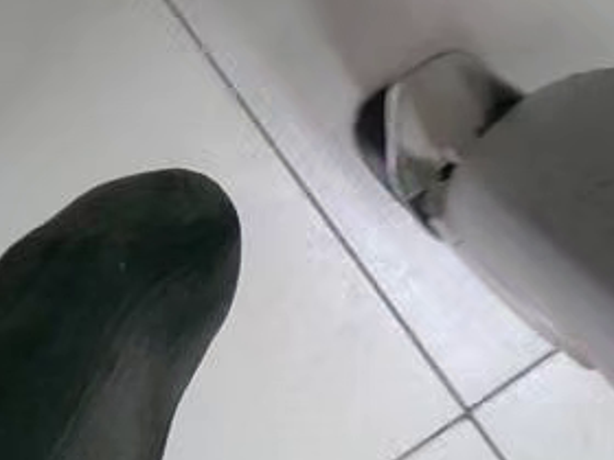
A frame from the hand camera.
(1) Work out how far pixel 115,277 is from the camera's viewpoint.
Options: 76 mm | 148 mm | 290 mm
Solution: 76 mm
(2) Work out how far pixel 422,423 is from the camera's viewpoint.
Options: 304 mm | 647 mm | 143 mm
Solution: 647 mm
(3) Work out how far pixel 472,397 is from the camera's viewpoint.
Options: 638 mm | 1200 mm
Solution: 638 mm
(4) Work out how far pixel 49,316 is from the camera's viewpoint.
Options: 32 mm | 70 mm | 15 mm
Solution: 70 mm
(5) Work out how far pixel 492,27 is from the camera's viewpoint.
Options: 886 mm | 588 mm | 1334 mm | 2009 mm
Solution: 588 mm
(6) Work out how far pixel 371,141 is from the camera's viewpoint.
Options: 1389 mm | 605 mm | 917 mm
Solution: 605 mm
